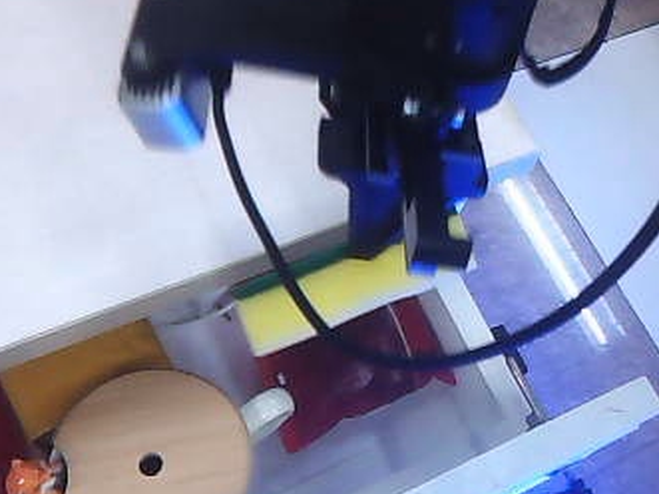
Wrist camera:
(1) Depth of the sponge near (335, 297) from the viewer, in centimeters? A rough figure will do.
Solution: ~39 centimeters
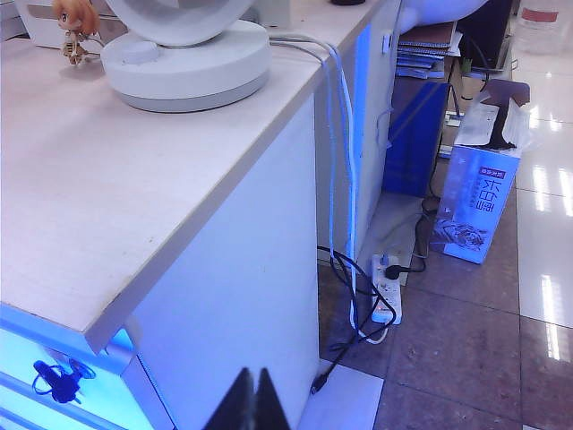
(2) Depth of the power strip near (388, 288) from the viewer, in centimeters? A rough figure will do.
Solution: ~120 centimeters
